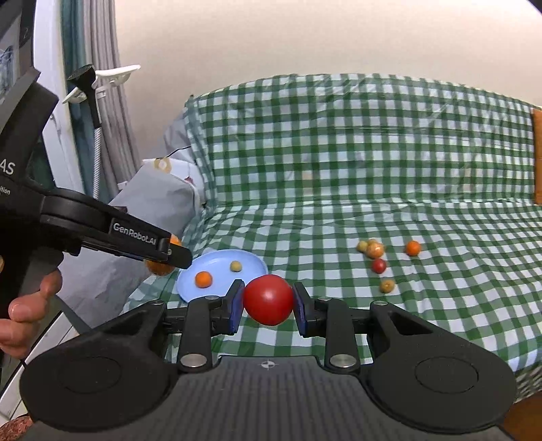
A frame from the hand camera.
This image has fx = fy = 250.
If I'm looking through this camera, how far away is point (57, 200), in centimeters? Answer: 8.9
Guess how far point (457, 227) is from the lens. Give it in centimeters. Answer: 58.7
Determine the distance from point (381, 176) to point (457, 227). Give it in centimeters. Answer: 30.2
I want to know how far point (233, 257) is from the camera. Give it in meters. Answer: 0.591
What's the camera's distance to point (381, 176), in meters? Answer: 0.769
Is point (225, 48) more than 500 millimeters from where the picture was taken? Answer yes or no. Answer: yes
